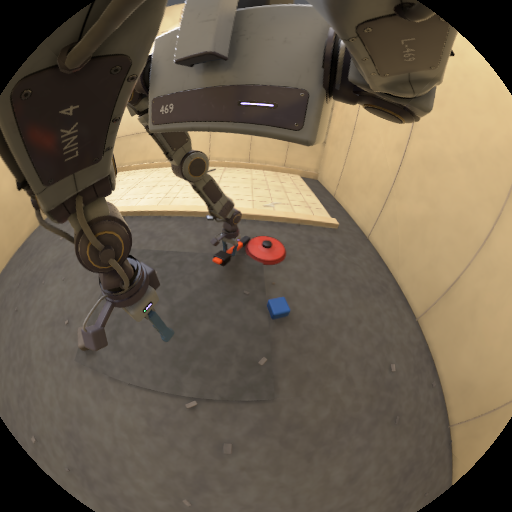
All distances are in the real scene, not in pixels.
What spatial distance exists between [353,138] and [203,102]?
165.7cm

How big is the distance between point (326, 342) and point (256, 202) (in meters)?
1.043

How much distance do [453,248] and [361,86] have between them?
896mm

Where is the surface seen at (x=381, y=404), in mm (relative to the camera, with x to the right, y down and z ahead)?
(453, 536, 386)

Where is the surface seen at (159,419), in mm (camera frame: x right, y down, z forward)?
(-281, 477, 323)

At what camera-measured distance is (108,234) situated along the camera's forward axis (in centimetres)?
12.2

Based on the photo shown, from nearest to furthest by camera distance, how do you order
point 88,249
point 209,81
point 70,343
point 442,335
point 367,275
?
point 88,249 < point 209,81 < point 70,343 < point 442,335 < point 367,275

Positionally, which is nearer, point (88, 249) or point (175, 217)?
point (88, 249)

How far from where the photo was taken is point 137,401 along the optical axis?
13.55 inches

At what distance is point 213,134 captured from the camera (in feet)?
5.561

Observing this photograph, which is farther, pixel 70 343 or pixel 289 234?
pixel 289 234

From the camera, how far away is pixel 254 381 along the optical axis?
1.521 ft

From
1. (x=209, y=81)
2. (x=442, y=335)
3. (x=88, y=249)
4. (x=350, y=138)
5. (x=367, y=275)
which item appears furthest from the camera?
(x=350, y=138)

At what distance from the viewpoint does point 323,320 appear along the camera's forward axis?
660mm

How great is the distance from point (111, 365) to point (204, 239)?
74.3cm

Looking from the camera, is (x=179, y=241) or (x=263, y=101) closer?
(x=263, y=101)

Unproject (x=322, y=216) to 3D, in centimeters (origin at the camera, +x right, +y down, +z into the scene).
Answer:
(47.4, -28.1, 121.8)

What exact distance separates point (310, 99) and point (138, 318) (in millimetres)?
327

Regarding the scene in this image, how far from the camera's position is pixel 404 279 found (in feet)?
2.631

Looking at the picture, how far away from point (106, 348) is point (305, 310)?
78.0 cm

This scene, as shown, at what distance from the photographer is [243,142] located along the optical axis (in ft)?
5.863

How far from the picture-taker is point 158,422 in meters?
0.315

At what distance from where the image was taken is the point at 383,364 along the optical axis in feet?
1.671
